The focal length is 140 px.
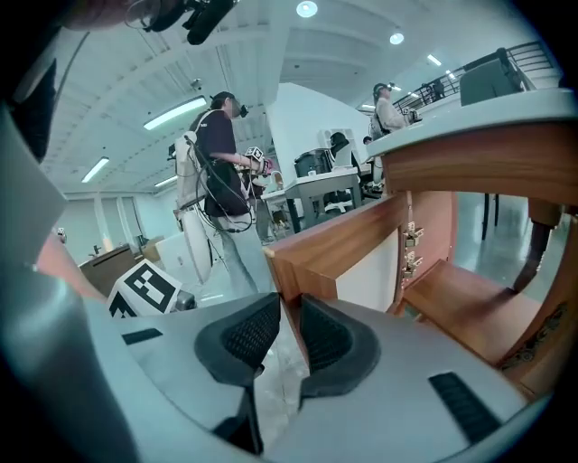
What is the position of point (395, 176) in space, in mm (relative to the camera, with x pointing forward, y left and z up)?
(207, -199, 97)

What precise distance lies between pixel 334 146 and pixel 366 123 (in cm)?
299.9

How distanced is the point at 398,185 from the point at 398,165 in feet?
0.13

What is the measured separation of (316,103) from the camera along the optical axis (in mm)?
2923

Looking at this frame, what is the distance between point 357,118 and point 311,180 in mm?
4395

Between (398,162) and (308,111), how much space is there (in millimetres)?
4022

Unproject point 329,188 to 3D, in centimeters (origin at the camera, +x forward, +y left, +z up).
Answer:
(76.0, -23.8, 23.5)

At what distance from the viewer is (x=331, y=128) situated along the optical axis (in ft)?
10.12

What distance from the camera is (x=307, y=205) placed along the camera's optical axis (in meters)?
0.76

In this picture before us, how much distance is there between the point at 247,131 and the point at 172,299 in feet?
15.14

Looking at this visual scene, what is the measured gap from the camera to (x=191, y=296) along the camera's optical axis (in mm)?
137

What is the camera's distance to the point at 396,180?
207mm

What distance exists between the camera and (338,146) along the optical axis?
1764 mm

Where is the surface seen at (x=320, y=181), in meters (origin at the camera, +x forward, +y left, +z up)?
(0.742, -0.181, 0.271)

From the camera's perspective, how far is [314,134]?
3.02 meters

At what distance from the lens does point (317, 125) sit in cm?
301.2

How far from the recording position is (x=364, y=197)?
203.7 centimetres
